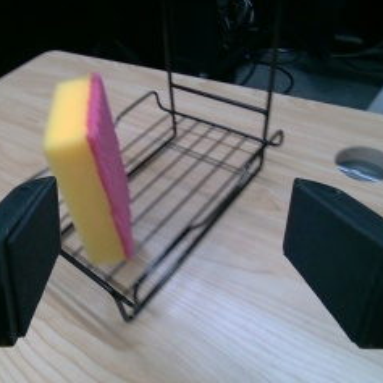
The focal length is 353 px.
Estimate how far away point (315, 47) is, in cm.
148.8
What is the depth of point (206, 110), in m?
0.428
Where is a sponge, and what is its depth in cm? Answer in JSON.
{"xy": [81, 175], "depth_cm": 18.7}
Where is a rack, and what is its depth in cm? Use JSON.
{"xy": [223, 100], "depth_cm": 32.2}
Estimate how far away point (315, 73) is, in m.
1.655
